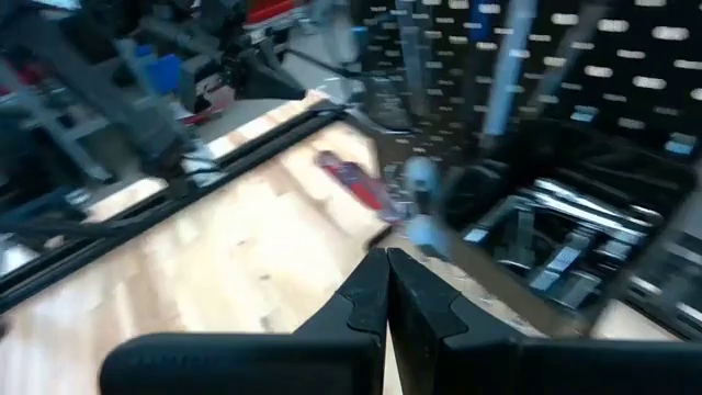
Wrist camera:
Prompt: Can you tell if pixel <258, 284> is more than 200 mm away from the camera?
Response: Yes.

Prompt: Can you tell if pixel <672, 328> is more than 600 mm away from the camera?
Response: No.

Prompt: Can you tell if pixel <92, 145> is more than 5000 mm away from the camera?
Response: No.

Prompt: Can you tell if pixel <103, 317> is more than 300 mm away from the camera?
Response: Yes.

Prompt: Can you tell if pixel <156, 289> is more than 900 mm away from the camera?
Response: No.

Prompt: Can you tell if pixel <376, 232> is more than 300 mm away from the camera?
Response: Yes.

Prompt: Let me know whether pixel <87, 368> is farther from the camera than 200 mm.
Response: Yes.

Prompt: What's the length of the vector from pixel <87, 368> to pixel <672, 328>? Tell me briefly.
Response: About 735 mm, straight-line.

